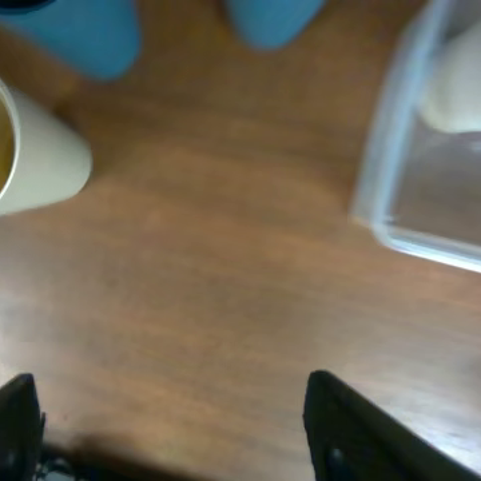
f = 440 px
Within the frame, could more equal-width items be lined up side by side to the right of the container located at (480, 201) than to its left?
No.

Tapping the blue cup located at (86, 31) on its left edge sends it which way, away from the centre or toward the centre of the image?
Toward the centre.

